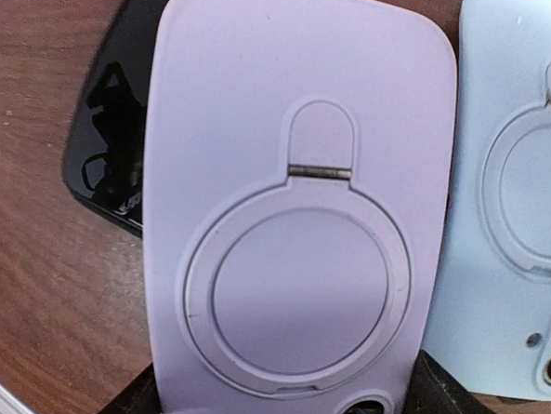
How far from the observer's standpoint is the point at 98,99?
3.95 inches

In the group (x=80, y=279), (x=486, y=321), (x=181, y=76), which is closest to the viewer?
(x=181, y=76)

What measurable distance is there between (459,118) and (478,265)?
48 millimetres

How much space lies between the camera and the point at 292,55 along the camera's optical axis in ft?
0.204

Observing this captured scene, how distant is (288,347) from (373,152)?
0.050m

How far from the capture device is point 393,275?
0.239 feet

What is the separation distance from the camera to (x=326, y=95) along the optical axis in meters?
0.064

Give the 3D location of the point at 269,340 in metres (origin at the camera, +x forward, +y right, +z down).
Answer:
(0.071, -0.001, 0.032)

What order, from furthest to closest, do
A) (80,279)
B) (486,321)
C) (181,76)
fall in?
(80,279) → (486,321) → (181,76)

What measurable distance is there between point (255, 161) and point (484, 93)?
7.9cm

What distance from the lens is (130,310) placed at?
120mm

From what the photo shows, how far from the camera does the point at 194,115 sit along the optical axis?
62 mm

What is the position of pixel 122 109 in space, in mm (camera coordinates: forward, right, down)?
(100, -55, -35)

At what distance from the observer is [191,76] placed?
0.200 ft

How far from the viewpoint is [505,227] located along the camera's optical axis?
0.268 feet

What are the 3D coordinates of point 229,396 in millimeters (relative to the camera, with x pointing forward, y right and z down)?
(72, -12, 49)

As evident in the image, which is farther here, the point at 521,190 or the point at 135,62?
the point at 135,62

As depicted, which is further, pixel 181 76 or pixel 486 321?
pixel 486 321

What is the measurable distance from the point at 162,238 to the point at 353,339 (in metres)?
0.052

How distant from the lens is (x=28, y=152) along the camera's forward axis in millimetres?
122
